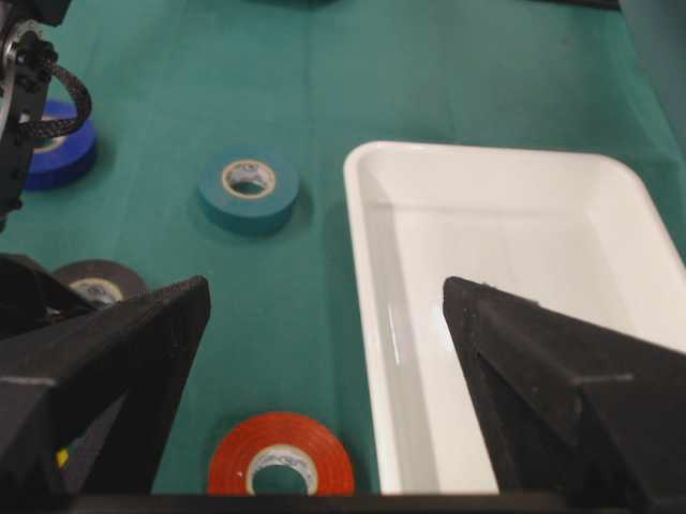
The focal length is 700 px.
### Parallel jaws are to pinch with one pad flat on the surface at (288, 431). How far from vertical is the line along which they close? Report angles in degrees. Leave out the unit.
1

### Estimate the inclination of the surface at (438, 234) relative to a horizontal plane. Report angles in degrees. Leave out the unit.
1

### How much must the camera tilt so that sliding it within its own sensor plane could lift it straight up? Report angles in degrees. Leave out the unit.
50

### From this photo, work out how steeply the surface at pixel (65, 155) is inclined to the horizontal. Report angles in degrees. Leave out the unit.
0

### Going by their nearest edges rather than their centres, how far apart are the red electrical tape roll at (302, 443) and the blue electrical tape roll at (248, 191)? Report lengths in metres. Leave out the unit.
0.135

